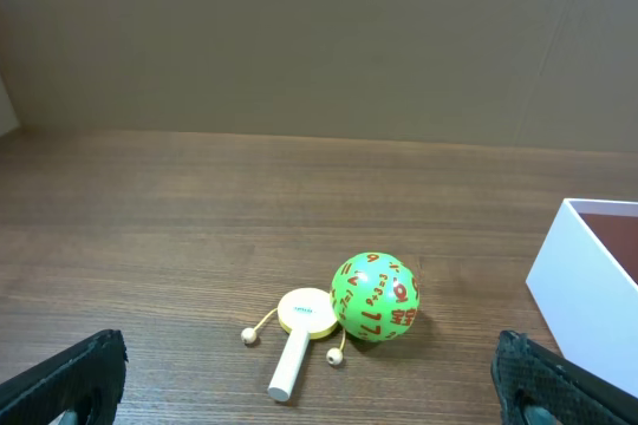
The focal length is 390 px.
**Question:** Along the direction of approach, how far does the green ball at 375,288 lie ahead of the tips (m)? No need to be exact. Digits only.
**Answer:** 0.14

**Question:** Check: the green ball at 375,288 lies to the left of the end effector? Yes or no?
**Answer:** no

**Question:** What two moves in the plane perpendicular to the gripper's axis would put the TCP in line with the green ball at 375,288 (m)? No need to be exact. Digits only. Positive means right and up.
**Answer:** [0.04, -0.09]

